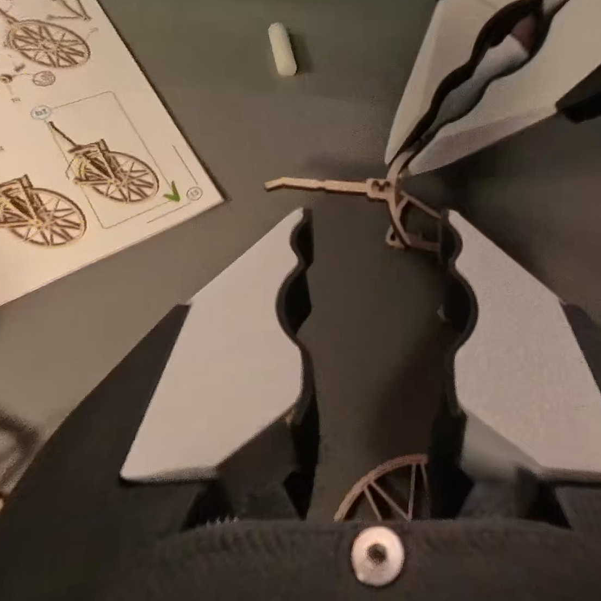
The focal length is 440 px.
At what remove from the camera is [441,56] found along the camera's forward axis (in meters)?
0.151

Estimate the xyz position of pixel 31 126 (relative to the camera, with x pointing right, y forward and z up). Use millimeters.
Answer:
(-109, 204, 76)

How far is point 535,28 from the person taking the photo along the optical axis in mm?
171

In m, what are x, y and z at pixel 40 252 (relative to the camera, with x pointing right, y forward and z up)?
(-0.094, 0.186, 0.020)

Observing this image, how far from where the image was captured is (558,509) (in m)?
0.058

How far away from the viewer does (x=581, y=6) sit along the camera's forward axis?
12.9cm

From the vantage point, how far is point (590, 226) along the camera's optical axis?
0.609ft

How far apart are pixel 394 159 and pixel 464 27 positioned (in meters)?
0.055

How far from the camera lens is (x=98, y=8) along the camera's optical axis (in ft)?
0.746

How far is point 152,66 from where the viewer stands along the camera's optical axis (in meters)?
0.217

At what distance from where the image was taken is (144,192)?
19.4 cm

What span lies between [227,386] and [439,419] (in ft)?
0.349

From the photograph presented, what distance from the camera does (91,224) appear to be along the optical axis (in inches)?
7.47

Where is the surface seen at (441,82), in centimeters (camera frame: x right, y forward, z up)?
(5.5, 15.3, 8.5)
